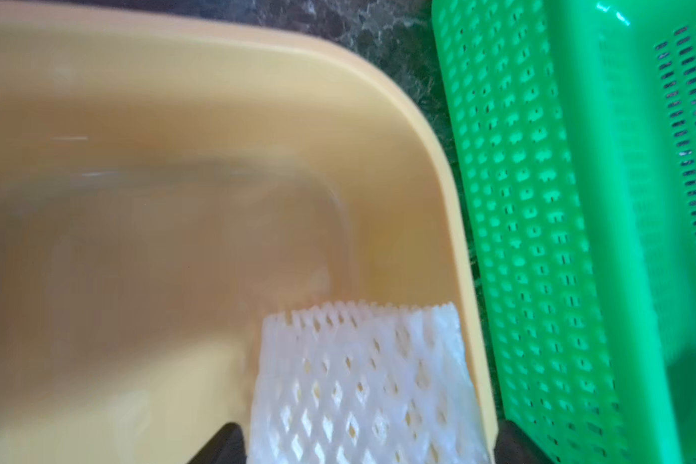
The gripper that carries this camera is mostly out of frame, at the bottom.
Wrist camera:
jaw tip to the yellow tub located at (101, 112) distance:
11.8 cm
